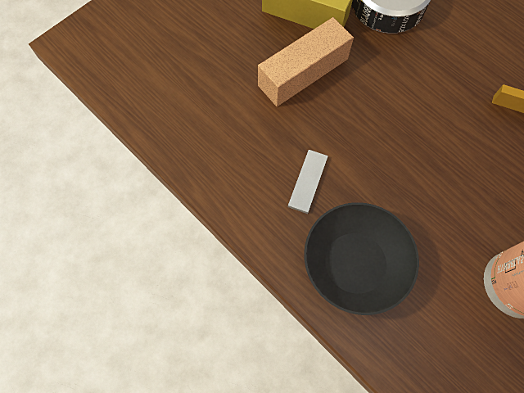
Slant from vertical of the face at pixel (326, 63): 0 deg
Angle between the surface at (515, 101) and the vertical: 0 deg
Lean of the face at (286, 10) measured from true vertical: 0 deg
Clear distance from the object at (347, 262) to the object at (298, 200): 2.2 cm
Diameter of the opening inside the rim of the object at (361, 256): 9.7 cm
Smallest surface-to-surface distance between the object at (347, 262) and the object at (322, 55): 13.1 cm
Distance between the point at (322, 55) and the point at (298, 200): 14.9 cm
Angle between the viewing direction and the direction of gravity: 20 deg
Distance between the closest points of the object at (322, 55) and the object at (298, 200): 6.0 cm
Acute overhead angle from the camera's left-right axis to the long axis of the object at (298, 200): 70 deg
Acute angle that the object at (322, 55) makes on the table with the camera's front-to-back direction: 52 deg
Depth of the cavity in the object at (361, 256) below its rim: 2.6 cm
